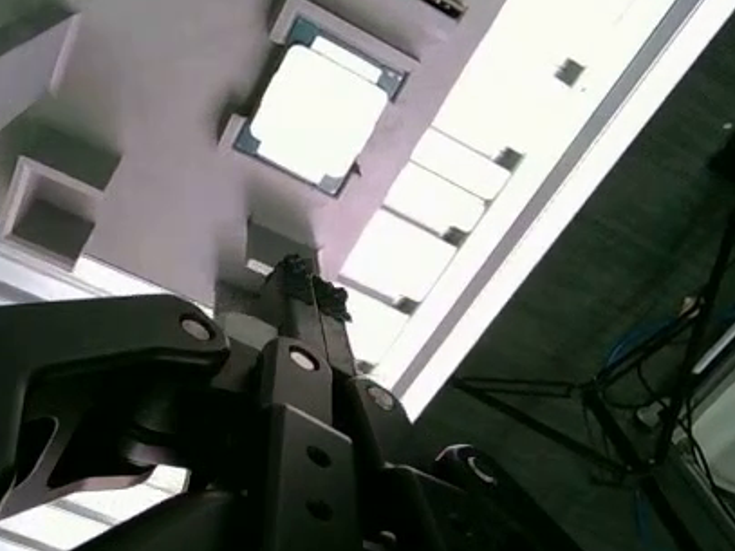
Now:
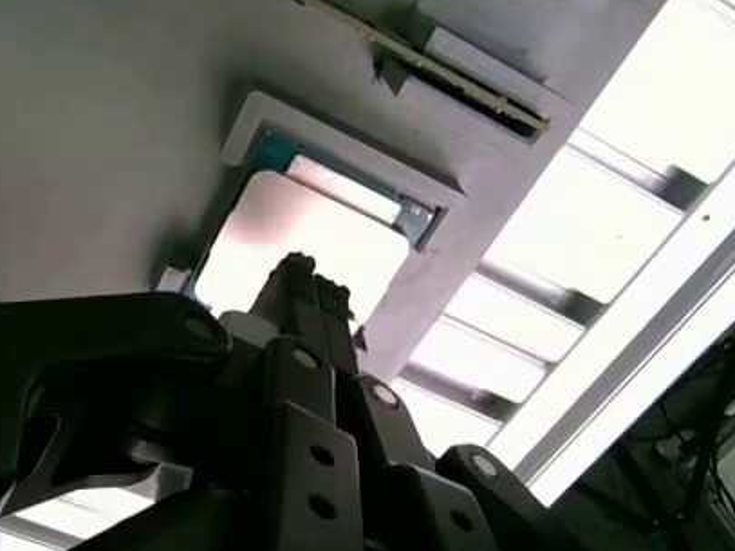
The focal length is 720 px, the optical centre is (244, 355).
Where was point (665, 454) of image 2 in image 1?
[645, 421]
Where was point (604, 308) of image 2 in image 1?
[521, 158]
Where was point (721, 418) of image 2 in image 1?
[692, 380]
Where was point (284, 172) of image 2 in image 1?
[309, 47]
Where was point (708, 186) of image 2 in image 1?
[584, 68]
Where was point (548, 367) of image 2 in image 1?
[486, 204]
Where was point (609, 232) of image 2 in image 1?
[522, 100]
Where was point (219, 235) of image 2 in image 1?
[265, 94]
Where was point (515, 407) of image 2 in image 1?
[466, 235]
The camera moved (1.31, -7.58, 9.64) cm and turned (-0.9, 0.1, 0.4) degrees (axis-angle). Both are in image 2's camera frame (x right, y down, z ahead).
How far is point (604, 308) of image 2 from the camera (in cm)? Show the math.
Same point in image 1: (521, 158)
Lens distortion: small
Without the rotation = (521, 158) rotated by (0.9, -0.1, -0.4) degrees = (519, 144)
Parallax in y = 144 − 308 = -164 px
Pixels from centre = 144 − 355 = -211 px
Depth = (focal length × move down − pixels from centre × move ahead) ÷ parallax = (720 × (-7.58) − (-211) × 9.64) ÷ (-164) = (-5457.6 − (-2034.04)) ÷ (-164) = -3423.56 ÷ (-164) = 20.9 cm
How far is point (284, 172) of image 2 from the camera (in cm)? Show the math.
Same point in image 1: (309, 47)
Lens distortion: small
Without the rotation = (309, 47) rotated by (0.9, -0.1, -0.4) degrees = (306, 33)
Parallax in y = 33 − 172 = -139 px
Pixels from centre = 33 − 355 = -322 px
Depth = (focal length × move down − pixels from centre × move ahead) ÷ parallax = (720 × (-7.58) − (-322) × 9.64) ÷ (-139) = (-5457.6 − (-3104.08)) ÷ (-139) = -2353.52 ÷ (-139) = 16.9 cm
